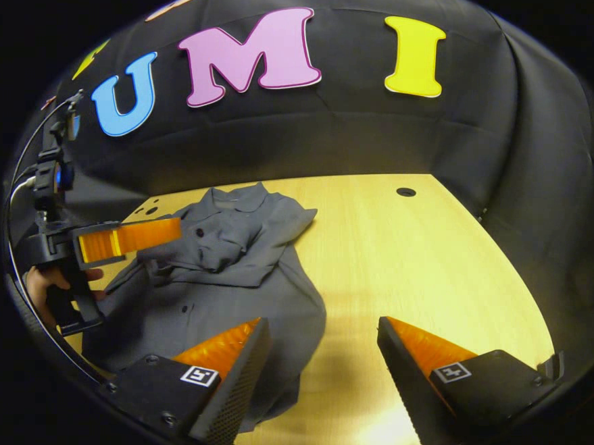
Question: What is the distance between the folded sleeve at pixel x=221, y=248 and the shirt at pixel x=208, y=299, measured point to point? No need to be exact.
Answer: 12 centimeters

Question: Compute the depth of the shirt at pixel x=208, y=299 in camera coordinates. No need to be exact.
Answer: 31 centimeters

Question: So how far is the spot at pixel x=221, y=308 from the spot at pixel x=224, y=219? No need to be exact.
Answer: 30 centimeters

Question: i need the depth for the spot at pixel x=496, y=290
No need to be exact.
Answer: 22 centimeters

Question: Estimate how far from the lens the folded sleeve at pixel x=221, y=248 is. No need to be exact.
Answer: 39 centimeters

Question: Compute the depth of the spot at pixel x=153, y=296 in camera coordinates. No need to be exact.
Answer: 32 centimeters

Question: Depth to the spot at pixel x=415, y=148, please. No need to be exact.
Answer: 53 centimeters

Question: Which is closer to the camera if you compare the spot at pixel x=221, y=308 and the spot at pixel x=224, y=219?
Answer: the spot at pixel x=221, y=308

